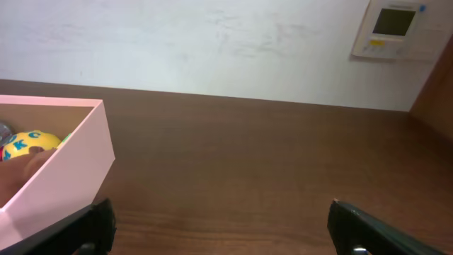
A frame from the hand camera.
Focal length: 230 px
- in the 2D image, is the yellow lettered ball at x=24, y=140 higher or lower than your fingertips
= Higher
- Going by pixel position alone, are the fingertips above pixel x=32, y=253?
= Yes
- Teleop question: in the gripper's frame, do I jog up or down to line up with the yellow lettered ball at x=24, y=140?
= down
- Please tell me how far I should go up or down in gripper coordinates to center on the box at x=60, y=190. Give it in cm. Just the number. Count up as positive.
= -8
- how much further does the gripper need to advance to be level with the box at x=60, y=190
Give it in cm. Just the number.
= 10
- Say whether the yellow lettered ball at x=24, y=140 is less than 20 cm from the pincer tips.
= No
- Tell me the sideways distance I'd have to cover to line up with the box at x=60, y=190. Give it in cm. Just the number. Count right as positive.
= -16
